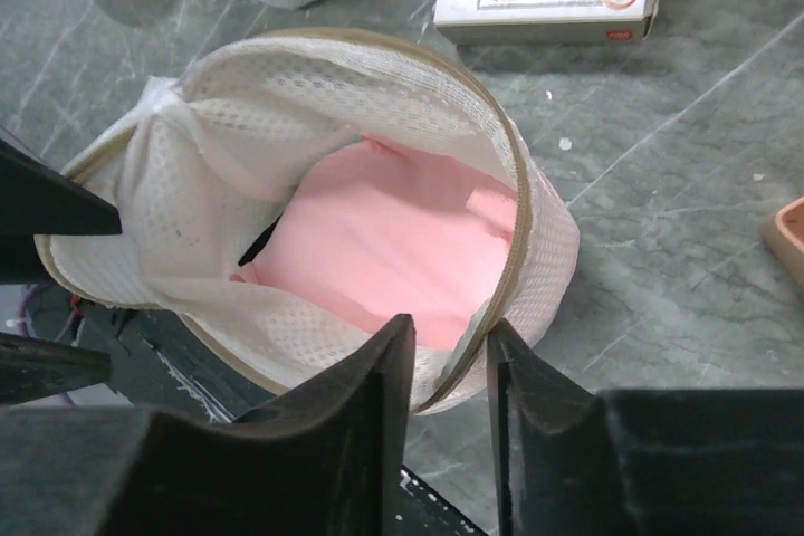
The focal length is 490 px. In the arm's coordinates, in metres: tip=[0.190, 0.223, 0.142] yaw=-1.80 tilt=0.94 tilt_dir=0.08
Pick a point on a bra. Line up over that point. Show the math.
Bra: at (389, 246)
Spot straight below the gripper: (554, 301)
Error right in the image ≈ -0.057 m
Error up in the image ≈ 0.029 m
Image right, in the arm's axes = (cos(yaw), sin(yaw)) = (cos(-1.80), sin(-1.80)) = (-0.227, -0.974)
Image up, in the arm's axes = (-sin(yaw), cos(yaw)) = (0.974, -0.227)
Move = error right · image right + error up · image up = -0.057 · (-0.227, -0.974) + 0.029 · (0.974, -0.227) = (0.041, 0.049) m
Goal = tip + move = (0.190, 0.223) + (0.041, 0.049) = (0.231, 0.272) m
Length of the move = √(0.041² + 0.049²) = 0.064 m
Lined up before moving (within 0.02 m)? 0.064 ≥ 0.02, so no
